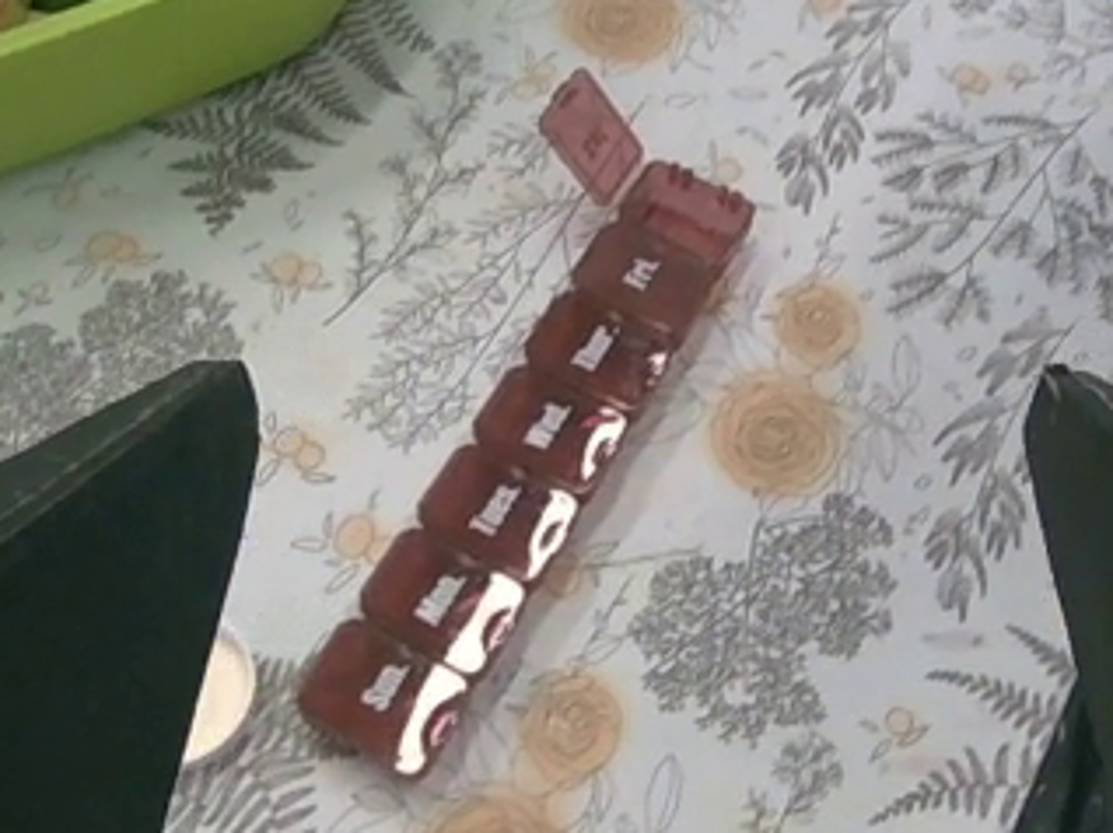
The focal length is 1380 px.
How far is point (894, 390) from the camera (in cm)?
43.0
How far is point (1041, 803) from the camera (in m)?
0.367
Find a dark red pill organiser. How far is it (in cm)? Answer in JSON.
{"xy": [509, 502], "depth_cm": 37.9}
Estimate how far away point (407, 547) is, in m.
0.372
